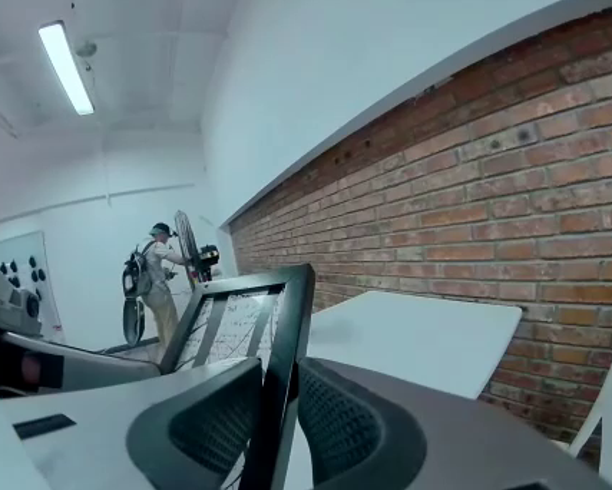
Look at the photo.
Question: Checking: how far is the spot at pixel (155, 70) from my camera right now? Give it in metres. Roughly is fine.
Answer: About 1.7 meters.

Question: Checking: how far is the spot at pixel (456, 301) from my camera right now? Give it in metres. Roughly is fine.
Answer: About 0.6 meters.

Question: Checking: how far is the table at (423, 333) from my camera right now? Give it in metres. Roughly is fine.
Answer: About 0.5 meters.

Question: Checking: how far is the spot at pixel (252, 88) from my camera right now? Give it in metres. Roughly is fine.
Answer: About 1.3 meters.

Question: Checking: how far is the spot at pixel (131, 80) from my camera right now? Give it in metres. Roughly is fine.
Answer: About 1.7 meters.

Question: Checking: how far is the spot at pixel (264, 199) from my camera right now? Give it in metres. Roughly is fine.
Answer: About 1.8 meters.

